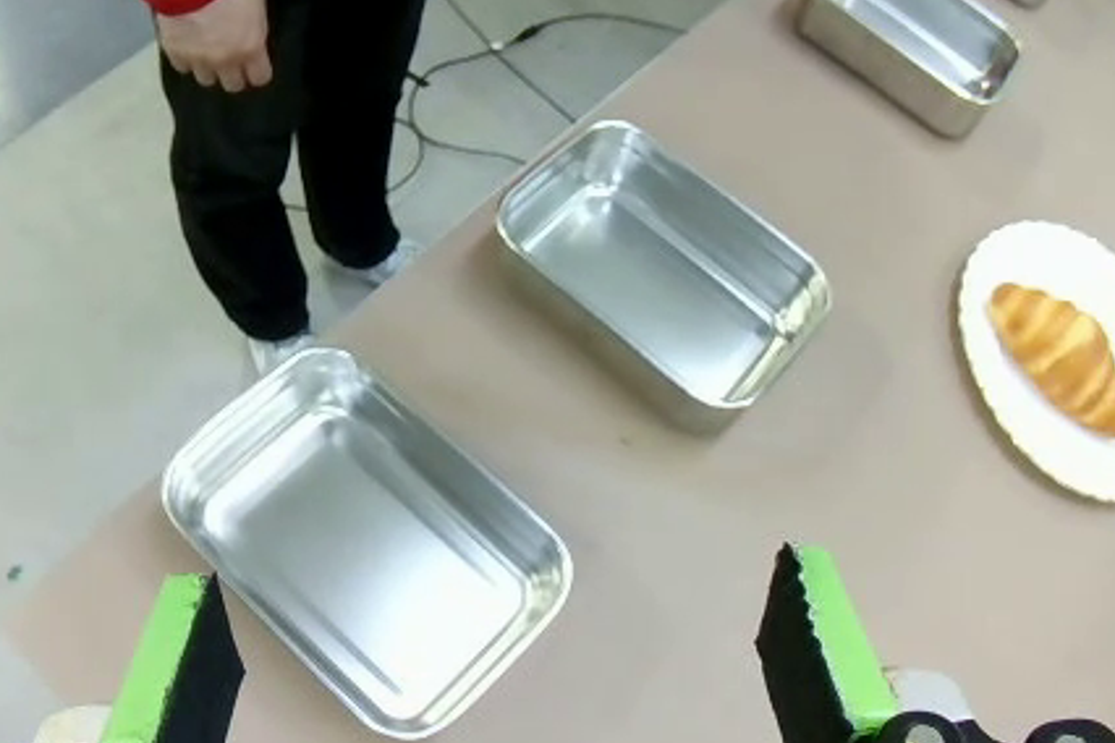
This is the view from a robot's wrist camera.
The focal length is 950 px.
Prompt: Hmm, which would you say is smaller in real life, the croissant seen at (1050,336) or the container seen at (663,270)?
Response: The croissant.

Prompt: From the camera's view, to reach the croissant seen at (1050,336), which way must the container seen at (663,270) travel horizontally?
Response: Right.

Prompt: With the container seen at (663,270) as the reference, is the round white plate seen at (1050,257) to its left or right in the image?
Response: Right.

